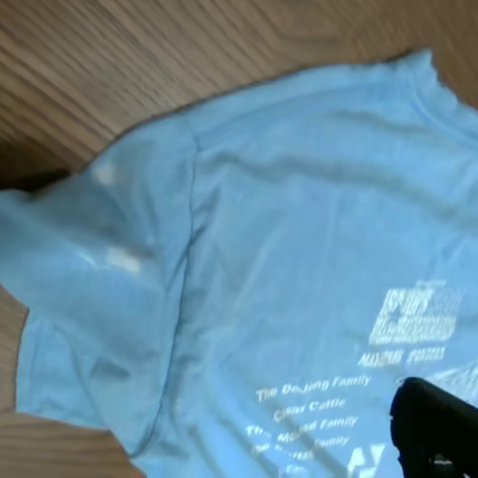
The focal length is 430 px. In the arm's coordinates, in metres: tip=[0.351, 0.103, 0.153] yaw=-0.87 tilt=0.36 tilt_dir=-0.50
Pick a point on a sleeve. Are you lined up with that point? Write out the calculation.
Sleeve: pixel (79, 244)
Going straight down, the gripper lands at: (95, 213)
Gap right in the image ≈ -0.010 m
Gap up in the image ≈ -0.016 m
Image right, in the arm's axes = (cos(yaw), sin(yaw)) = (cos(-0.87), sin(-0.87)) = (0.645, -0.764)
Image up, in the arm's axes = (-sin(yaw), cos(yaw)) = (0.764, 0.645)
Move = gap right × image right + gap up × image up = -0.010 × (0.645, -0.764) + (-0.016) × (0.764, 0.645) = (-0.019, -0.003) m
Goal = tip + move = (0.351, 0.103) + (-0.019, -0.003) = (0.332, 0.100) m
Length of the move = √((-0.019)² + (-0.003)²) = 0.019 m
Lined up (within 0.02 m)? 0.019 < 0.02, so yes
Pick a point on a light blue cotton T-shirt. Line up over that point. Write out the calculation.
Light blue cotton T-shirt: pixel (327, 239)
Going straight down, the gripper lands at: (95, 213)
Gap right in the image ≈ 0.158 m
Gap up in the image ≈ -0.033 m
Image right, in the arm's axes = (cos(yaw), sin(yaw)) = (cos(-0.87), sin(-0.87)) = (0.645, -0.764)
Image up, in the arm's axes = (-sin(yaw), cos(yaw)) = (0.764, 0.645)
Move = gap right × image right + gap up × image up = 0.158 × (0.645, -0.764) + (-0.033) × (0.764, 0.645) = (0.077, -0.142) m
Goal = tip + move = (0.351, 0.103) + (0.077, -0.142) = (0.428, -0.039) m
Length of the move = √(0.077² + (-0.142)²) = 0.162 m
Lined up already (within 0.02 m)? 0.162 ≥ 0.02, so no
